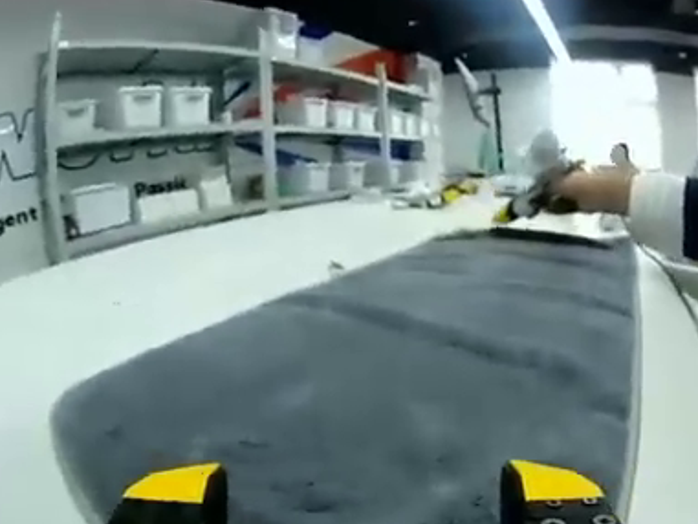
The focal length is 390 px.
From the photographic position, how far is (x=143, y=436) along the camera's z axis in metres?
0.171

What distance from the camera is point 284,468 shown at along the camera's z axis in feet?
0.499

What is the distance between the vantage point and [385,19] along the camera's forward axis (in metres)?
3.854

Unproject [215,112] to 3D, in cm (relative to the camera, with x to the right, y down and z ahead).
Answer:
(-109.4, -124.5, 291.1)

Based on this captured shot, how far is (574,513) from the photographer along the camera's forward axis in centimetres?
6.8

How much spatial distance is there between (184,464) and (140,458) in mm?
27

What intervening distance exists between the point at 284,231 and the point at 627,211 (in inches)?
27.36

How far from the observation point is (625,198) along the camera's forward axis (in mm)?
448

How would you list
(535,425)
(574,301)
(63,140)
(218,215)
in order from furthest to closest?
(218,215)
(63,140)
(574,301)
(535,425)

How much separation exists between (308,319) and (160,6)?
3.257 meters

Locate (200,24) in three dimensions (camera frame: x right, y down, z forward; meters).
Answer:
(-1.234, -2.012, 2.650)

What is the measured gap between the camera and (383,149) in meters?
3.876

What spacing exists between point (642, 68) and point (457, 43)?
2936 millimetres

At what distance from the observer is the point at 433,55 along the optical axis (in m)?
5.229

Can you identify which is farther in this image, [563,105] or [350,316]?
[563,105]

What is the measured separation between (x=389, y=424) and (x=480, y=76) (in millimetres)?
6820

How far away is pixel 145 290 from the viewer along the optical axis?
47.5 cm

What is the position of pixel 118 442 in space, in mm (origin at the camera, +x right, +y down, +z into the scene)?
(-125, 93, 165)

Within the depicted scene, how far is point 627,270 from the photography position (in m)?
0.406

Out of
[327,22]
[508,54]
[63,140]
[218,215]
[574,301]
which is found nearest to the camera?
[574,301]

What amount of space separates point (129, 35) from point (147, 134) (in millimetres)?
1139

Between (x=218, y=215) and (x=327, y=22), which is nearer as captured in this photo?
(x=218, y=215)

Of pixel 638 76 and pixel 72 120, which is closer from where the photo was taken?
pixel 72 120
